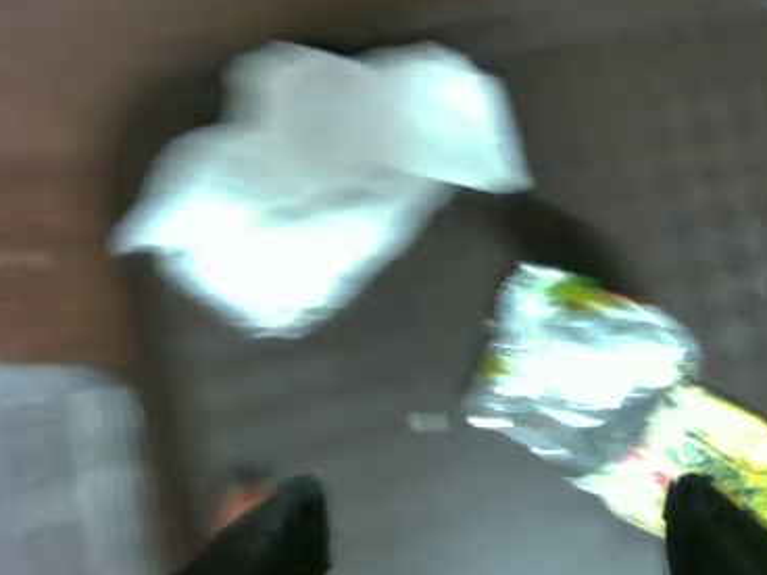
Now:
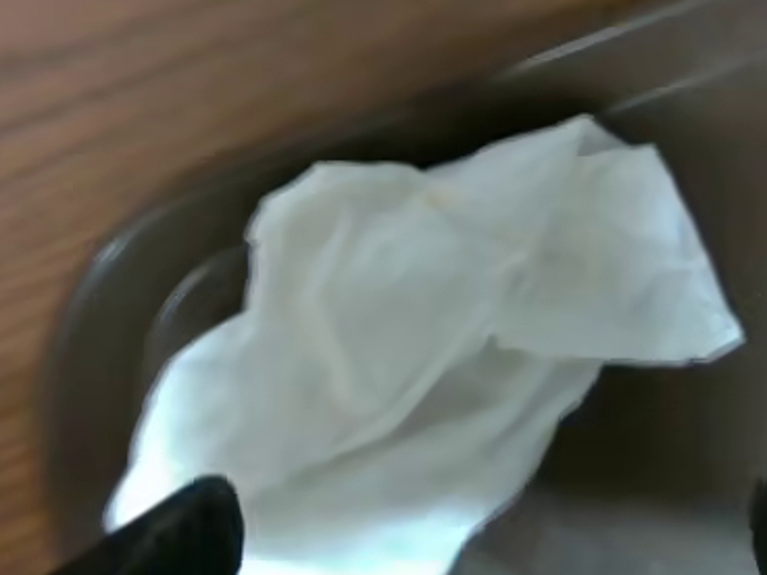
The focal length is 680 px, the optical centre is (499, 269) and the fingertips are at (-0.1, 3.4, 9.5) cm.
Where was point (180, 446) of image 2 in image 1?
[181, 188]
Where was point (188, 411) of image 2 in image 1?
[186, 170]
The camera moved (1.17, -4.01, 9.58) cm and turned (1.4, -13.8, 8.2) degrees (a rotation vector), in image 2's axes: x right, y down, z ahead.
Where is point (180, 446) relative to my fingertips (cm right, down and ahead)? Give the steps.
Match in image 1: (181, 188)
Lens distortion: small
With the camera's turn undone = (181, 188) rotated by (-1.4, 13.8, -8.2) degrees = (357, 242)
Disparity in y = 242 - 446 = -204 px
Pixels from centre = 242 - 269 = -27 px
Depth = (focal length * move down - pixels from centre * move ahead) / disparity = (680 * (-4.01) - (-27) * 9.58) / (-204) = (-2726.8 - (-258.66)) / (-204) = -2468.14 / (-204) = 12.1 cm
Right of the camera = (x - centre x) * depth / focal length = (180 - 499) * 12.1 / 680 = -5.7 cm
Down from the camera = (y - centre y) * depth / focal length = (446 - 269) * 12.1 / 680 = 3.1 cm
From the fingertips = (right, down, depth) - fingertips = (-5.7, 3.1, 12.1) - (-0.1, 3.4, 9.5) = (-5.6, -0.3, 2.6) cm
Between the fingers? no
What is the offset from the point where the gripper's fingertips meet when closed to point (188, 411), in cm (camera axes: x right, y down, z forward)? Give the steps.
Match in image 1: (186, 170)
Lens distortion: small
With the camera's turn undone = (186, 170) rotated by (-1.4, 13.8, -8.2) degrees = (359, 225)
Disparity in y = 225 - 411 = -186 px
Pixels from centre = 225 - 269 = -44 px
Depth = (focal length * move down - pixels from centre * move ahead) / disparity = (680 * (-4.01) - (-44) * 9.58) / (-186) = (-2726.8 - (-421.52)) / (-186) = -2305.28 / (-186) = 12.4 cm
Right of the camera = (x - centre x) * depth / focal length = (188 - 499) * 12.4 / 680 = -5.7 cm
Down from the camera = (y - centre y) * depth / focal length = (411 - 269) * 12.4 / 680 = 2.6 cm
From the fingertips = (right, down, depth) - fingertips = (-5.7, 2.6, 12.4) - (-0.1, 3.4, 9.5) = (-5.6, -0.8, 2.9) cm
Between the fingers? no
